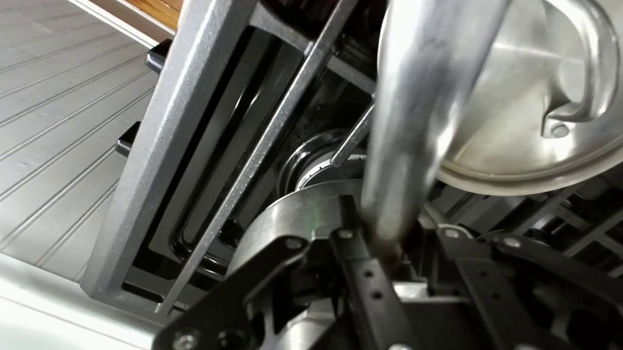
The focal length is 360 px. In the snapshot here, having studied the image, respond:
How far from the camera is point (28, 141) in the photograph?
0.560 metres

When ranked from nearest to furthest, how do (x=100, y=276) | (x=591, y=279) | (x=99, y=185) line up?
(x=591, y=279) → (x=100, y=276) → (x=99, y=185)

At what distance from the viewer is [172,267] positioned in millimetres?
359

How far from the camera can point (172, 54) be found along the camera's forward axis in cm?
22.1

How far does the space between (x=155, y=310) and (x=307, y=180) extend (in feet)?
0.662

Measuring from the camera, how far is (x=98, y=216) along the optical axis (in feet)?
1.720

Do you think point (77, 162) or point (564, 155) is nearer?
point (564, 155)

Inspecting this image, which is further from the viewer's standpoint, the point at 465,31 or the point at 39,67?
the point at 39,67

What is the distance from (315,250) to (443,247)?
4.3 cm

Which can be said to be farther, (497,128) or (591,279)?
(497,128)

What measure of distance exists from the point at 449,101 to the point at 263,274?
0.070m

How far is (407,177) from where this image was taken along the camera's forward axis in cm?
11.5

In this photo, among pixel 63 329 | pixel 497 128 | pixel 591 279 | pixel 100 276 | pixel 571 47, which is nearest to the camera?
pixel 591 279

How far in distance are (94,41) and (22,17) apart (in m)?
0.140

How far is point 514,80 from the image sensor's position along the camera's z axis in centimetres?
20.7

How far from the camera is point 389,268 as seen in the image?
0.492 ft

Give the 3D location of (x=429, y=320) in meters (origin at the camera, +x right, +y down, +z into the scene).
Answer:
(0.029, 0.035, 0.089)

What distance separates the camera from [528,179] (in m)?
0.249

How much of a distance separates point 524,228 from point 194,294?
0.308 meters

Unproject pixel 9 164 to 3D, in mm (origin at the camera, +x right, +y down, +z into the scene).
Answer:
(-437, -19, 512)

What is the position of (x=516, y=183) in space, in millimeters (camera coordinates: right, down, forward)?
(140, 4, 249)

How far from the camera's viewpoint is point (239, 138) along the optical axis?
283 mm

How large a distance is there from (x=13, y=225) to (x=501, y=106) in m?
0.557
